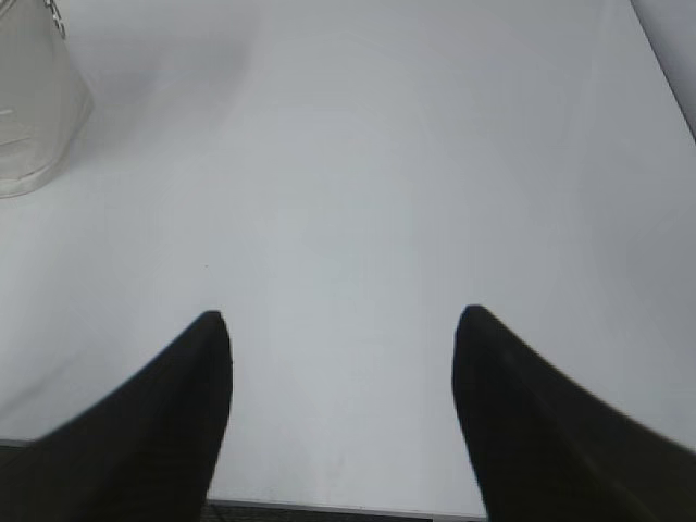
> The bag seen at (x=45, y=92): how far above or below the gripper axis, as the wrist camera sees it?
up by 1.8 centimeters
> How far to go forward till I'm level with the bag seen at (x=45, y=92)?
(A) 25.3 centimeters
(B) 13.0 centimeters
(A)
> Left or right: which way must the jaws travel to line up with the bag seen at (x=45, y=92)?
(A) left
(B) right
(A)
